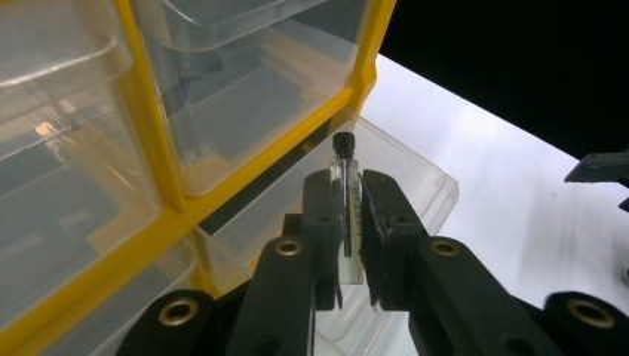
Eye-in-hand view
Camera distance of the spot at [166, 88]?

86 millimeters

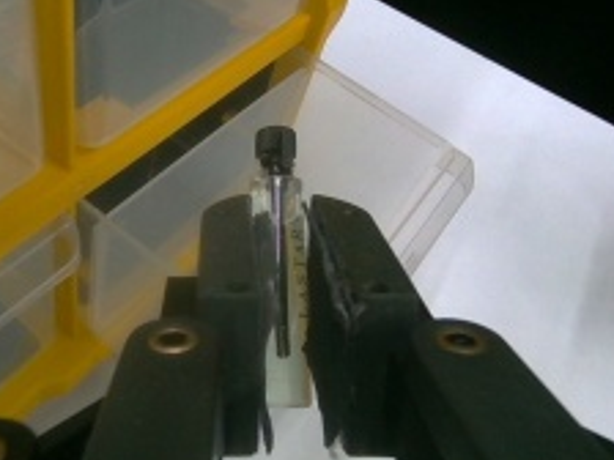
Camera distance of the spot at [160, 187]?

187 millimeters

